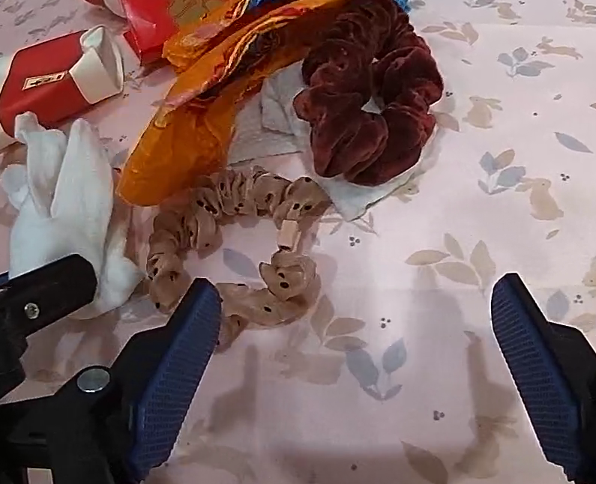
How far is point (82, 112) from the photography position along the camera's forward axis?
25.1 centimetres

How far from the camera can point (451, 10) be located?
10.37 inches

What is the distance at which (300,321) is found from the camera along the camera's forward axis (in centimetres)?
17.2

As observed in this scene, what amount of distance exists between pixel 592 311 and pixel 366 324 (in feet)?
0.292

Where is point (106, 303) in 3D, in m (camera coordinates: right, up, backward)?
(-0.076, -0.026, -0.174)

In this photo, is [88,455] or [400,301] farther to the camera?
[400,301]

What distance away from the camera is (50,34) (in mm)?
326

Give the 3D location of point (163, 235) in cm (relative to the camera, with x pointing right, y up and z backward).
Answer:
(-5.7, 0.1, -19.1)

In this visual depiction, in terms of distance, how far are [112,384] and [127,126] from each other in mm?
191

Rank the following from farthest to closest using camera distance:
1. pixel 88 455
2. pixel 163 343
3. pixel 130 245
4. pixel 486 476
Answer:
1. pixel 130 245
2. pixel 486 476
3. pixel 163 343
4. pixel 88 455

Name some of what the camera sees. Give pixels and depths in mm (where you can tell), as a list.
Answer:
- white tissue (356, 189): 197 mm
- tan dotted scrunchie (236, 234): 197 mm
- crumpled orange plastic bag (214, 85)
- dark red velvet scrunchie (371, 107)
- glove (64, 189): 163 mm

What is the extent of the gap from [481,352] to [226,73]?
13.4 centimetres

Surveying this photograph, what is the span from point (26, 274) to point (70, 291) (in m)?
0.019

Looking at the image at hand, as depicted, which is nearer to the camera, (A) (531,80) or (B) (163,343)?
(B) (163,343)

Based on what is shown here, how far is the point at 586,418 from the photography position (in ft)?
0.220

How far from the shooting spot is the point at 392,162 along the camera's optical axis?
179 mm

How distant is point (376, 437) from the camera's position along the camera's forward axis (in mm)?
147

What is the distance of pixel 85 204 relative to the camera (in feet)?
0.549
